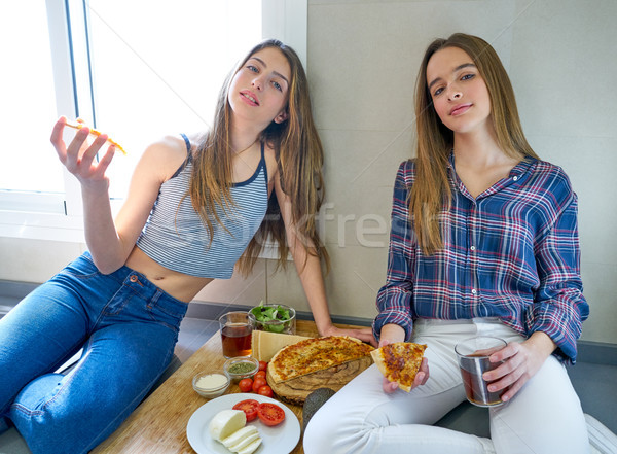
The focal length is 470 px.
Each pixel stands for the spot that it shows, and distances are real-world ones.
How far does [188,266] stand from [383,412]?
774 millimetres

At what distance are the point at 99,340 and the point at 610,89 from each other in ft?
5.59

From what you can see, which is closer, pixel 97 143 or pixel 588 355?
pixel 97 143

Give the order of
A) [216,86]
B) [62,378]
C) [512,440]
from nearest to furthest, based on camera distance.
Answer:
[512,440], [62,378], [216,86]

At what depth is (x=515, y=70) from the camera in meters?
1.47

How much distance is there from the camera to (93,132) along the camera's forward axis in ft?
3.85

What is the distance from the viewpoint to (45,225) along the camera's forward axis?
1.99 meters

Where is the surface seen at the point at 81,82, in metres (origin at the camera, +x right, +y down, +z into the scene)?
(-0.91, -0.58, 1.87)

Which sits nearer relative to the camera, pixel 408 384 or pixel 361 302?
pixel 408 384

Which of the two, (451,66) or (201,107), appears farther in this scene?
(201,107)

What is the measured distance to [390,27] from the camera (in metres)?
1.52

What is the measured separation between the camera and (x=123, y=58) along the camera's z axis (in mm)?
1835

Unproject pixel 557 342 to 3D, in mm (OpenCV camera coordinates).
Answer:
(612, 283, 1143)

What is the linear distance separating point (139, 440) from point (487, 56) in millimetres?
1373

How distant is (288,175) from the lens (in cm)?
160

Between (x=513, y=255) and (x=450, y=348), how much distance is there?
0.29 metres

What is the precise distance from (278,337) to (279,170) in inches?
22.1

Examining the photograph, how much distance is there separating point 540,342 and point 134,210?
47.7 inches

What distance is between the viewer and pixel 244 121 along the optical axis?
1.53 meters

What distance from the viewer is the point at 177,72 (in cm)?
175

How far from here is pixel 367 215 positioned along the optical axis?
168 centimetres

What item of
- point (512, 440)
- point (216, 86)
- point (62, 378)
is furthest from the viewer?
point (216, 86)

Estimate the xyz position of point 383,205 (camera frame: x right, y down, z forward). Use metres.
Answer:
(0.27, -0.08, 1.66)
